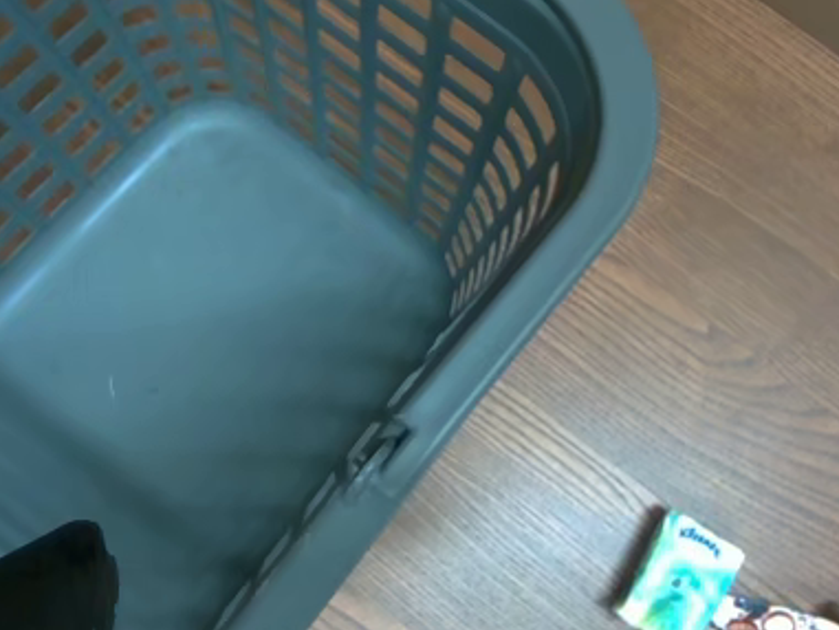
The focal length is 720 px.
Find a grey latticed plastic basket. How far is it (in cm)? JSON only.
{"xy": [208, 161], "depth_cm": 46.6}
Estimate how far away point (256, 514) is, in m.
0.423
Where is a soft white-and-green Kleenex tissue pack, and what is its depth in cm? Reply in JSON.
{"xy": [692, 562], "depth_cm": 44.8}
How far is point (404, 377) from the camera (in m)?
0.448
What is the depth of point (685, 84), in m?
0.551
